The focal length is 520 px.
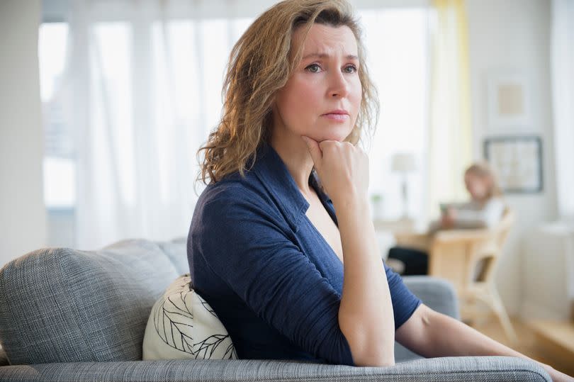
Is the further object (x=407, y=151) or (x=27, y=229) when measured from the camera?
(x=407, y=151)

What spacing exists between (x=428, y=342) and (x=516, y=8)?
4.62m

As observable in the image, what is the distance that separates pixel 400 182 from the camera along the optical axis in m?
5.11

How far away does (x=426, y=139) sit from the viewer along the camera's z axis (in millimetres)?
5016

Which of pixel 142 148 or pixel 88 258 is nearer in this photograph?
pixel 88 258

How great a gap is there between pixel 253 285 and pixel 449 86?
4477mm

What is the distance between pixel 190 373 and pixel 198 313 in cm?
16

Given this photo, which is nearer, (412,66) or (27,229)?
(27,229)

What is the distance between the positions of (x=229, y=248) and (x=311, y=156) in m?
0.31

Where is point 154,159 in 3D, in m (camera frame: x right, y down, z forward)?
(-1.27, -0.30, 5.02)

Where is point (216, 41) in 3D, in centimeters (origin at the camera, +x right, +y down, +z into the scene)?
(-69, -145, 507)

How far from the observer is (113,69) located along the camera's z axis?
5051 mm

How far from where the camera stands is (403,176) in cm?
508

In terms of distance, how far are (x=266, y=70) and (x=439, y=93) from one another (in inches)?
164

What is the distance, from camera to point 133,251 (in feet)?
4.75

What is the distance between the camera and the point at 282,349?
1.08 metres

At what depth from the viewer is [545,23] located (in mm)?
4961

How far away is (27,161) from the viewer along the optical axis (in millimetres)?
2559

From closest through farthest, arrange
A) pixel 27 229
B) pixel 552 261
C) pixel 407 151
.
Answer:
1. pixel 27 229
2. pixel 552 261
3. pixel 407 151

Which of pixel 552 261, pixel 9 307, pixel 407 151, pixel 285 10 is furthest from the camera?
pixel 407 151

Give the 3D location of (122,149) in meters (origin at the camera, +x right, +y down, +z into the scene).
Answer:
(-1.58, -0.40, 5.03)

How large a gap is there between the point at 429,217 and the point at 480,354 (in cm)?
384

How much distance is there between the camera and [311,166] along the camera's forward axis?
1306 mm
